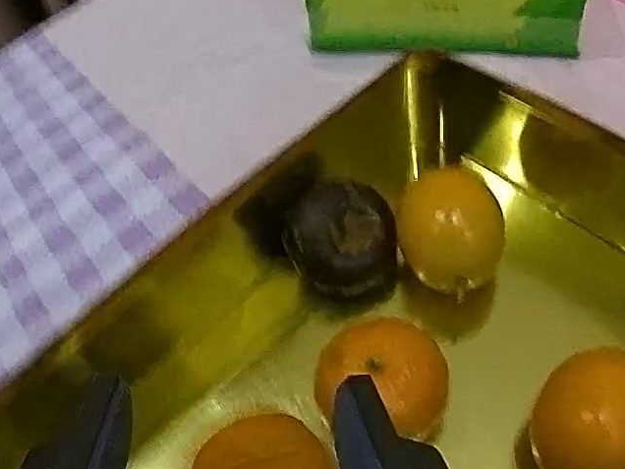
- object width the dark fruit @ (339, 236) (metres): 0.04
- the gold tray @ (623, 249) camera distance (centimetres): 18
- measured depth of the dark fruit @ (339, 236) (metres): 0.19
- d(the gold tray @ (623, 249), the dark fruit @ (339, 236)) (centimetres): 11
